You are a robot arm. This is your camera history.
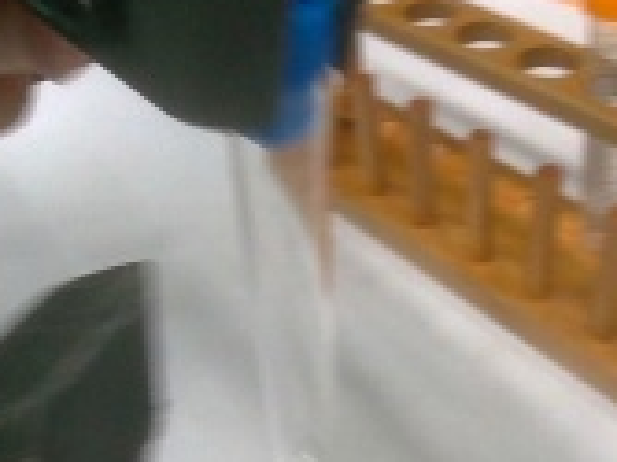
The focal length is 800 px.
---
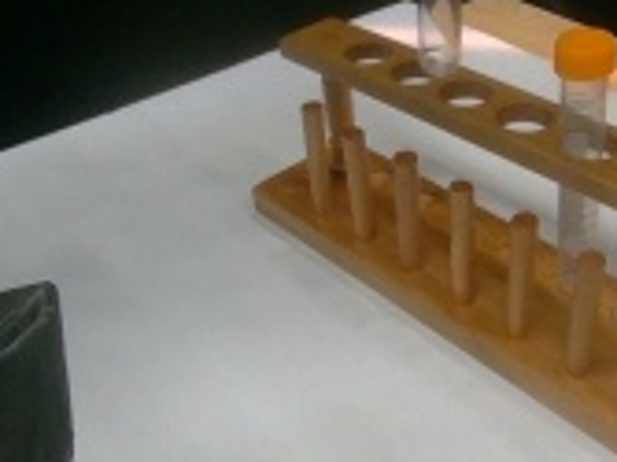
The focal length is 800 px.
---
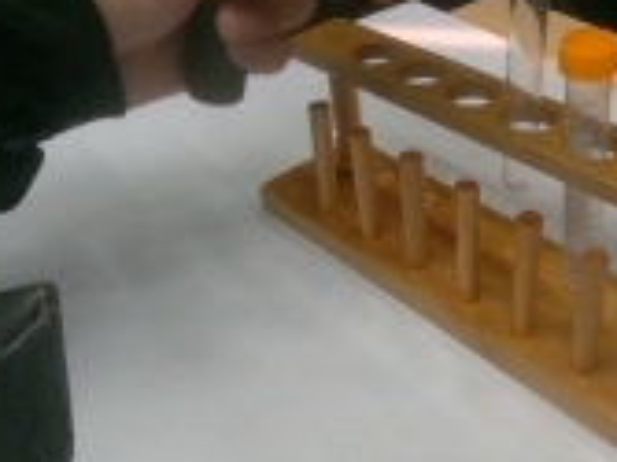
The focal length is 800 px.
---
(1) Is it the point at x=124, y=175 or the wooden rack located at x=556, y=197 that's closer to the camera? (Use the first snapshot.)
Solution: wooden rack located at x=556, y=197
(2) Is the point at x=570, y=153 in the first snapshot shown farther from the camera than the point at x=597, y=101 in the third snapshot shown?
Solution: Yes.
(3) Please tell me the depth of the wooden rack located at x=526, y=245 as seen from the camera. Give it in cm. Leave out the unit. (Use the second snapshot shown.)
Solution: 28.6
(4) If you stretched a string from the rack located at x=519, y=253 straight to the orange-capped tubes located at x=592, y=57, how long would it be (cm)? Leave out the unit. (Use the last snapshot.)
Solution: 7.4
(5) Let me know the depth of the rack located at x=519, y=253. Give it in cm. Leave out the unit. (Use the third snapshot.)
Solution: 29.3
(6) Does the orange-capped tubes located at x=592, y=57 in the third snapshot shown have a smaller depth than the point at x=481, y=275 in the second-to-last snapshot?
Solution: Yes.
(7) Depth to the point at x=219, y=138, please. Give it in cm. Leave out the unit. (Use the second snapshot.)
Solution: 49.5
